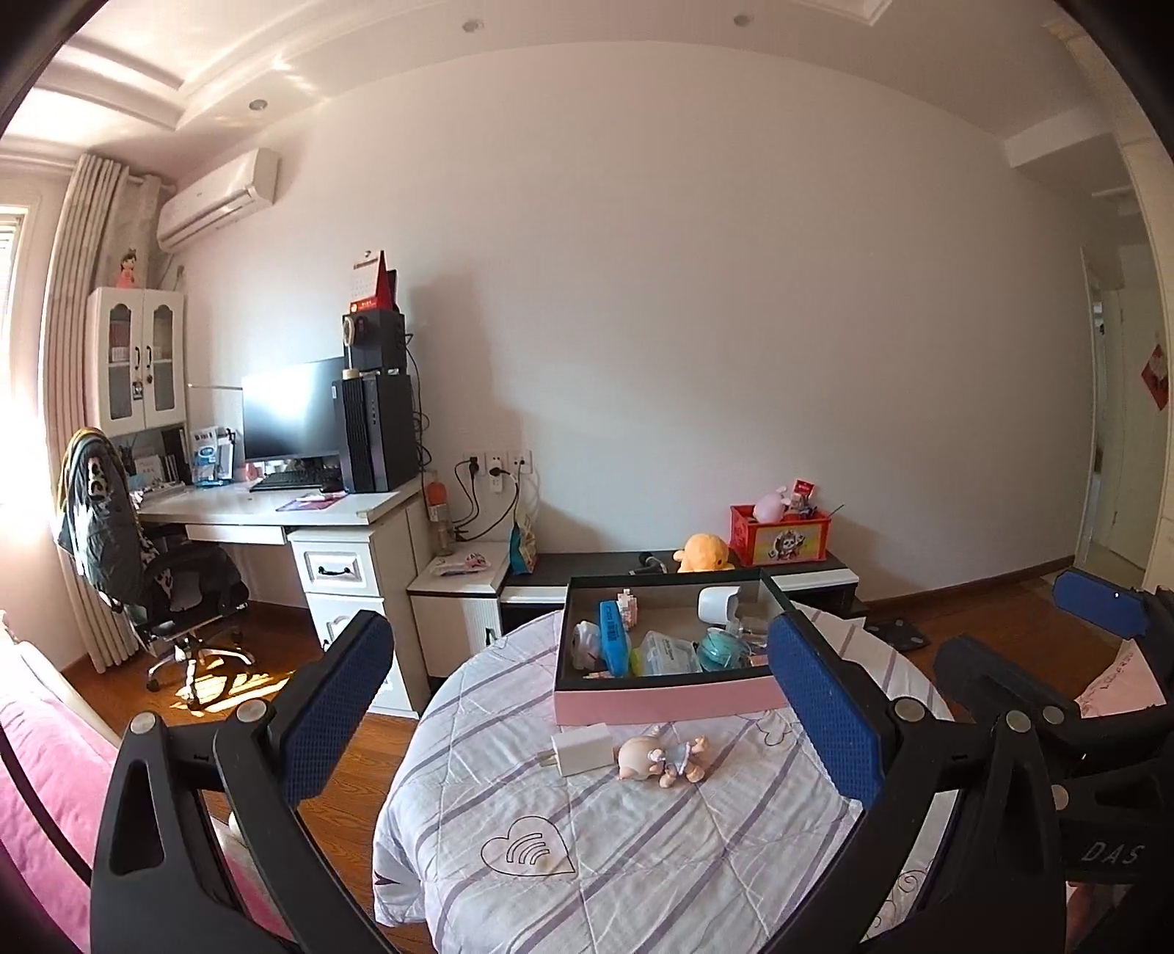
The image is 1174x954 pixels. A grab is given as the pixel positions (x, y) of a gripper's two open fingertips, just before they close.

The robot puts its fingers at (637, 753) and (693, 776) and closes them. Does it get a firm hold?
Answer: No

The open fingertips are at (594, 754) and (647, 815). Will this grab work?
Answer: No

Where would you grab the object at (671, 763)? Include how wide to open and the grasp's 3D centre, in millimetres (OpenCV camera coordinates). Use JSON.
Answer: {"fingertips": [[666, 737], [677, 790]], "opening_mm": 68, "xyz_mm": [82, 242, 331]}

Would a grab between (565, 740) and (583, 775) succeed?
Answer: Yes

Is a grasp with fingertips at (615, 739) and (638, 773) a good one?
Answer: No

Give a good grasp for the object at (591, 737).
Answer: [[542, 762], [619, 744]]

